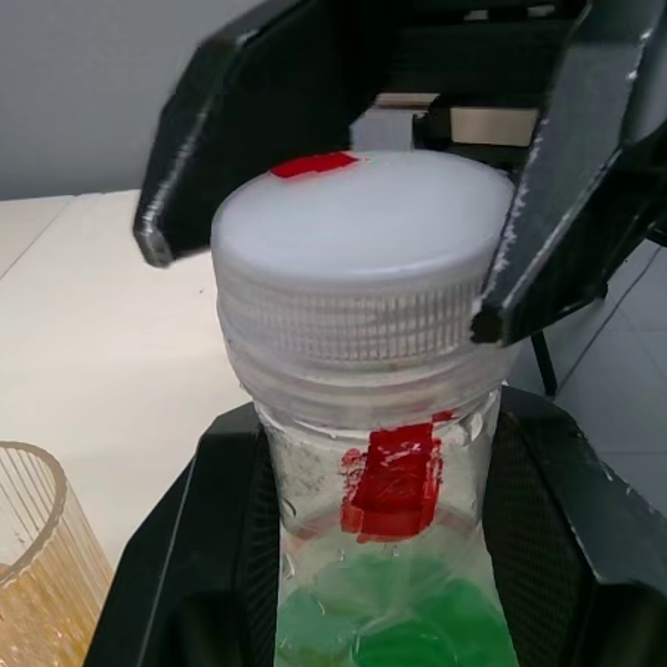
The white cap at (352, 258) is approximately 31 mm in width.
